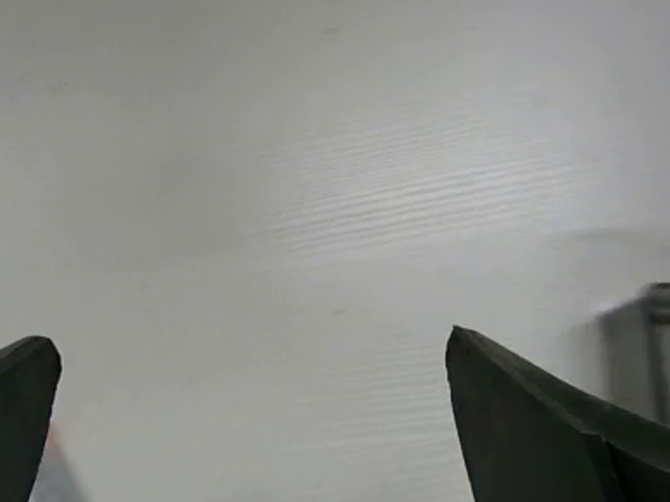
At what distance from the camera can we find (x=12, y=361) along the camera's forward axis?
0.12 metres

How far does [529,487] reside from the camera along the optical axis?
10.5cm

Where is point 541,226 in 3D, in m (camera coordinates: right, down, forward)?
(0.105, -0.012, 0.360)

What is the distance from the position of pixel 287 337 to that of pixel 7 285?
158 mm

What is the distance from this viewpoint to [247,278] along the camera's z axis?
0.36 meters

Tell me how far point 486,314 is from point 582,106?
0.12 metres

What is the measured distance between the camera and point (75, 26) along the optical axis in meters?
0.38

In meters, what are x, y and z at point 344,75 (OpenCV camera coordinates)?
(0.005, -0.095, 0.374)

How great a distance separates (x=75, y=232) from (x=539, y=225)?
0.811 ft

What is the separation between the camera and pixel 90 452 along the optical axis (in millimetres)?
347

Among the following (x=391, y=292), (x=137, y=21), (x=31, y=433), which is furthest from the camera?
(x=137, y=21)

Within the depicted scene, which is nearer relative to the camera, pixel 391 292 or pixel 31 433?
pixel 31 433

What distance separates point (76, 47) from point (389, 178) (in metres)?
0.19

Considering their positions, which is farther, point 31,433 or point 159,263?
point 159,263

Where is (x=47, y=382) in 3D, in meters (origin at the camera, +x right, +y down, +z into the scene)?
(-0.061, 0.028, 0.138)

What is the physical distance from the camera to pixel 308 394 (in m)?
0.35

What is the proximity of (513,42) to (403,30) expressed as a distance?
59 millimetres

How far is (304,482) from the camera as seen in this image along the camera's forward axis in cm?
34.5

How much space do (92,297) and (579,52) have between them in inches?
11.44

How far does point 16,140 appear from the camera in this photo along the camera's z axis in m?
0.37

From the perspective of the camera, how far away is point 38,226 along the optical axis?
366mm

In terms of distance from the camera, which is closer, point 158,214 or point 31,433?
point 31,433

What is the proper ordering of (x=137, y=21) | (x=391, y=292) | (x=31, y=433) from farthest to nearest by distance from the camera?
(x=137, y=21), (x=391, y=292), (x=31, y=433)
